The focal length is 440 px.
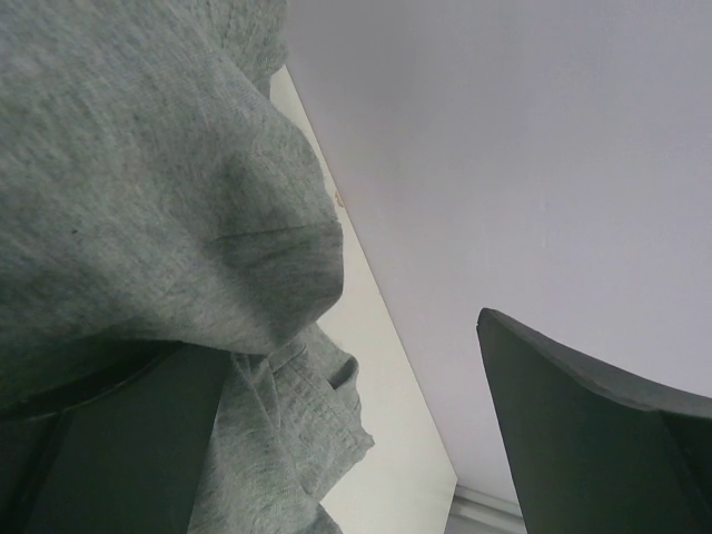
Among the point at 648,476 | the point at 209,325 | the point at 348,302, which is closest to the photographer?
the point at 648,476

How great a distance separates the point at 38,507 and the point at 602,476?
0.302 feet

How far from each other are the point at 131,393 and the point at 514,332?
0.313ft

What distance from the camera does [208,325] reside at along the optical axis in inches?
4.24

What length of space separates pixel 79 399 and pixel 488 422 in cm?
33.3

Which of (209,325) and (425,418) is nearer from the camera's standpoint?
(209,325)

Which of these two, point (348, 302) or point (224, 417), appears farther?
point (348, 302)

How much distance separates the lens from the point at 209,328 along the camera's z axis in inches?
4.27

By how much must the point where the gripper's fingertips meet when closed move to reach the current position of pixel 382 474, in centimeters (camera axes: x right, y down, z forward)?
(1.9, 12.5, 15.4)

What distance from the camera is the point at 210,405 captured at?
0.424ft

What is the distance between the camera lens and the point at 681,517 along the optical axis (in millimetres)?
62

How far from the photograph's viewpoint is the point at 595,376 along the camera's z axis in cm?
8.8

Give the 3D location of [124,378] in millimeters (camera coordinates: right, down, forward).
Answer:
(-49, 23, 90)

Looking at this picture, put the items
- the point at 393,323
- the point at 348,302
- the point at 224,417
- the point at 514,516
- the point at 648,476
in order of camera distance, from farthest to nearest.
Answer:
1. the point at 514,516
2. the point at 393,323
3. the point at 348,302
4. the point at 224,417
5. the point at 648,476

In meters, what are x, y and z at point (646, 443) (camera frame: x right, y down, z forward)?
(0.043, 0.026, 0.064)

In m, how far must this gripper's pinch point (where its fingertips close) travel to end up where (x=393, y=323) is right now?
0.148

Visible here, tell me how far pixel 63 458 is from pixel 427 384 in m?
0.298

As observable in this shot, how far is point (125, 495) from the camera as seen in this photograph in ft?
0.273

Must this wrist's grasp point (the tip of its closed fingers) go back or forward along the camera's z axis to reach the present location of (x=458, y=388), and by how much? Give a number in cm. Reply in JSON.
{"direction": "forward", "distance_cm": 18.1}

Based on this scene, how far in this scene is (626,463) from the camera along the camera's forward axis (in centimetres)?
6.9

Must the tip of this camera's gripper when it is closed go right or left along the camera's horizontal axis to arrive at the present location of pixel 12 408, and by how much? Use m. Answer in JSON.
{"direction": "left", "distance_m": 0.058}

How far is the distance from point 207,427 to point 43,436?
68mm

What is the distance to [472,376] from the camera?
309 mm

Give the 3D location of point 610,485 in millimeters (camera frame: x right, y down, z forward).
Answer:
(44, 37, 74)

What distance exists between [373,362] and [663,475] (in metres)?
0.221

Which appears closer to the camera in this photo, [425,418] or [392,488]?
[392,488]

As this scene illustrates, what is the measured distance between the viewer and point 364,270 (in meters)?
0.255
